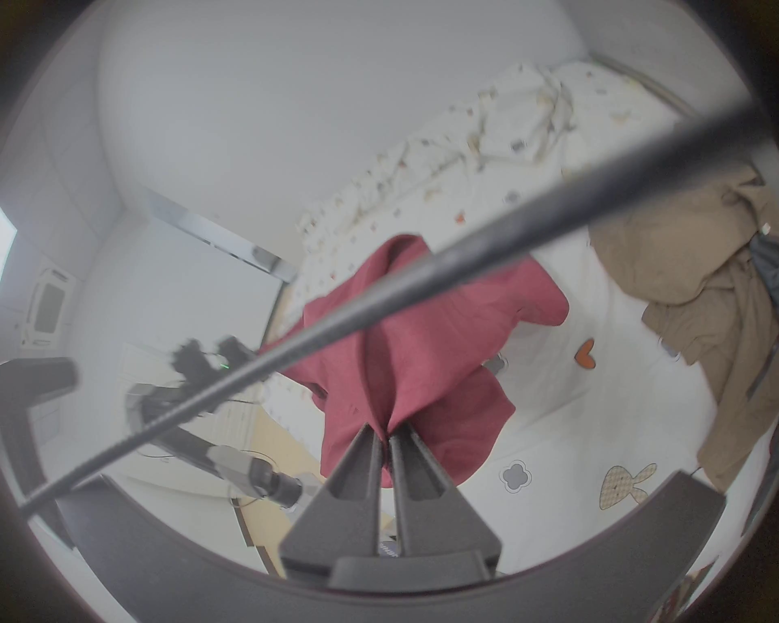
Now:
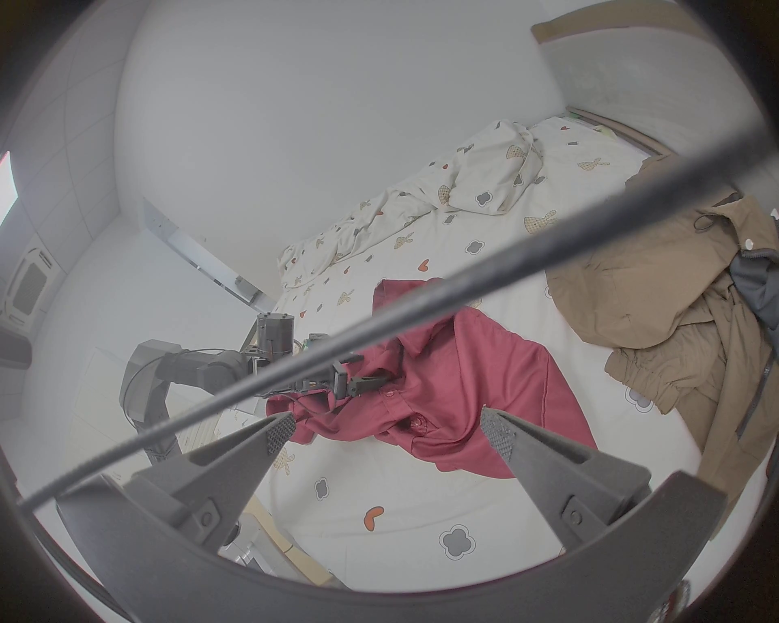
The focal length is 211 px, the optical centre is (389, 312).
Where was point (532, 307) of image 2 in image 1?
[576, 259]
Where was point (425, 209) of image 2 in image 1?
[452, 158]
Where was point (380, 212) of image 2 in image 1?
[402, 163]
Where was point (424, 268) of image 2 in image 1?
[460, 219]
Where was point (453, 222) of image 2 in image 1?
[485, 171]
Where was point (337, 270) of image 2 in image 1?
[363, 227]
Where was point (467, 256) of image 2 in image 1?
[505, 206]
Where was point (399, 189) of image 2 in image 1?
[420, 137]
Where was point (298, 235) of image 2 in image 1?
[313, 196]
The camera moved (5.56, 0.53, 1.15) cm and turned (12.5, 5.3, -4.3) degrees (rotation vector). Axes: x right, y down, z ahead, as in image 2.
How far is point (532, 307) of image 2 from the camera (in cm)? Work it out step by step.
Match in image 1: (576, 259)
Lens distortion: too large to triangulate
Depth by eye ≈ 29.3 cm
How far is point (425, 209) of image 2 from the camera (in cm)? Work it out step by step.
Match in image 1: (452, 158)
Lens distortion: too large to triangulate
Depth by eye ≈ 69.3 cm
